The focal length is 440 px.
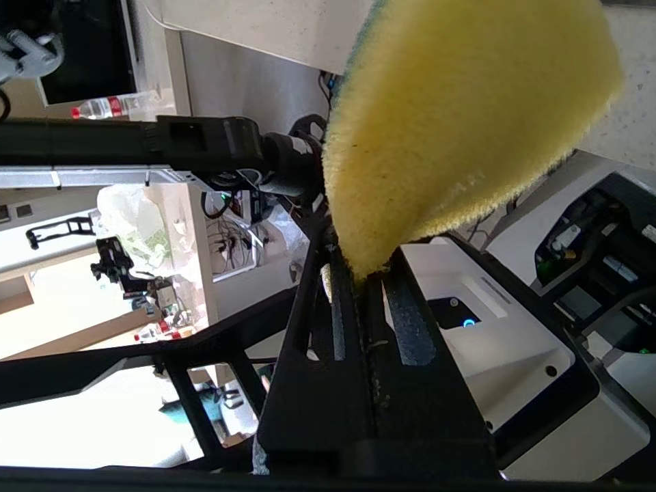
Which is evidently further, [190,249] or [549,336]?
[190,249]

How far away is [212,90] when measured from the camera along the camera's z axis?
2.953m

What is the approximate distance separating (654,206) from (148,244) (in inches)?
60.70

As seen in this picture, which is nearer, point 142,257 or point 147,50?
point 147,50

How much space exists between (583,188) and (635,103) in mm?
765

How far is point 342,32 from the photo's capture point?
1.774 ft

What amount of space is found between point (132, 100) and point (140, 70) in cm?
12.2

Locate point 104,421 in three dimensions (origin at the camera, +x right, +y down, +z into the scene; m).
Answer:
(-1.832, 1.436, 3.494)

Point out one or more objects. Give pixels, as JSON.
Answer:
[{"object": "yellow sponge", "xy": [458, 116]}]

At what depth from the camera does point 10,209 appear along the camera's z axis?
287.7cm

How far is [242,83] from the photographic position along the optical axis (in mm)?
2619

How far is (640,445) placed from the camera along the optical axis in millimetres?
391

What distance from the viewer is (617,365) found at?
101.7 cm

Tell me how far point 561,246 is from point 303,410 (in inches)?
45.08

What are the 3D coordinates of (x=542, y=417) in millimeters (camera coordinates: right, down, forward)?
(214, 172, 446)

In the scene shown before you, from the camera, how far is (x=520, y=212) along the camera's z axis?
1.113 meters

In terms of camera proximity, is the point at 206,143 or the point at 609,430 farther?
the point at 206,143

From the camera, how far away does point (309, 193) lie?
0.657m
